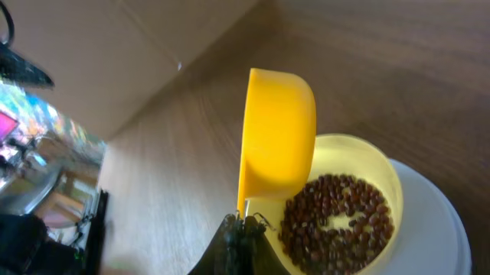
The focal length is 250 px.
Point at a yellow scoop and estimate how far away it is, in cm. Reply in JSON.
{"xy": [279, 121], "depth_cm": 9.6}
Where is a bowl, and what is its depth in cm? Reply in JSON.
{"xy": [346, 155], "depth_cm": 21.0}
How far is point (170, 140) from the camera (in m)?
0.59
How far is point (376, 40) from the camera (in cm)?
37.9
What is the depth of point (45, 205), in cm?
142.0
